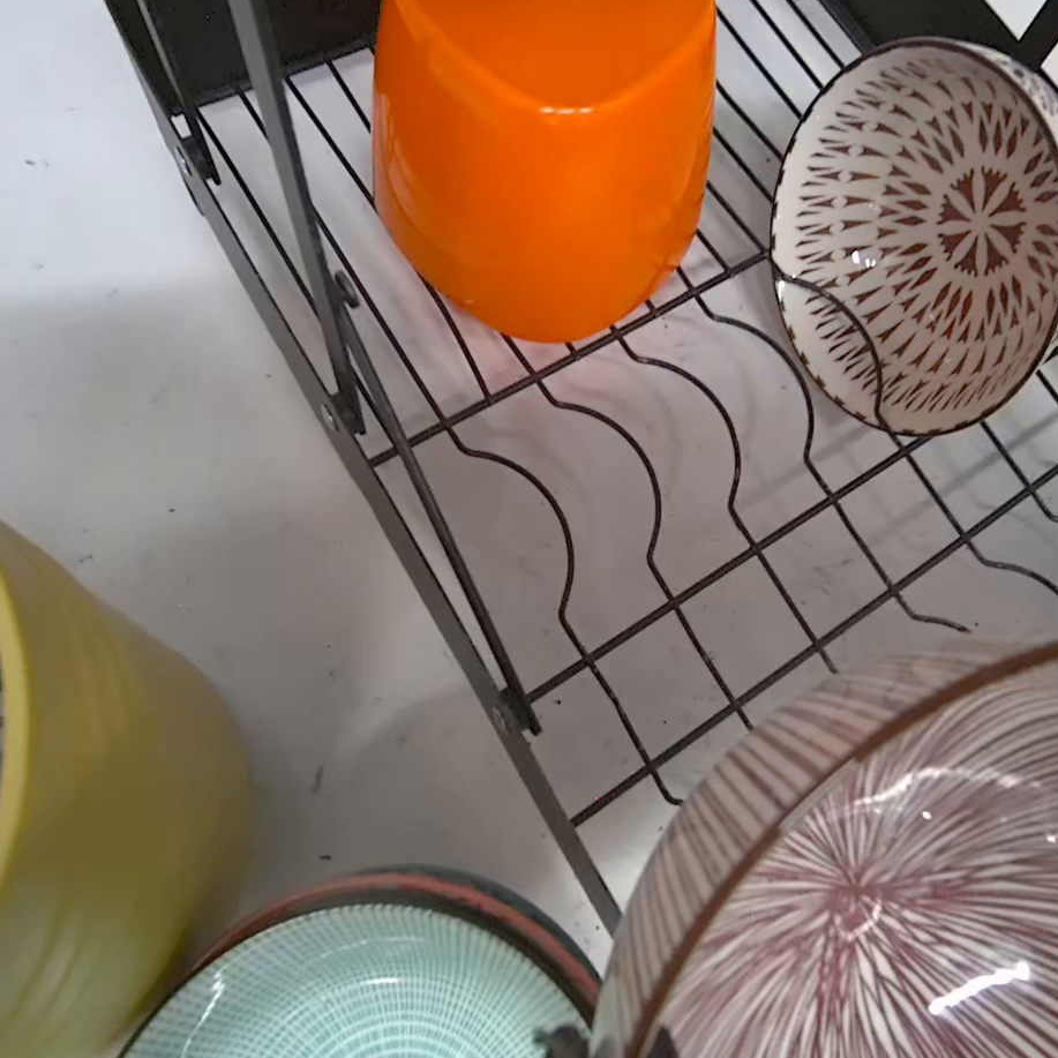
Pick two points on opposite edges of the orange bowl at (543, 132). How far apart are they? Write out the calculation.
Actual size ≈ 11.1 cm
Edges: (373, 142), (712, 142)
Size in pixels = 712 - 373 = 339 px
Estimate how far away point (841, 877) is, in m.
0.135
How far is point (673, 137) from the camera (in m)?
0.238
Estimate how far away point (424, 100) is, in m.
0.233
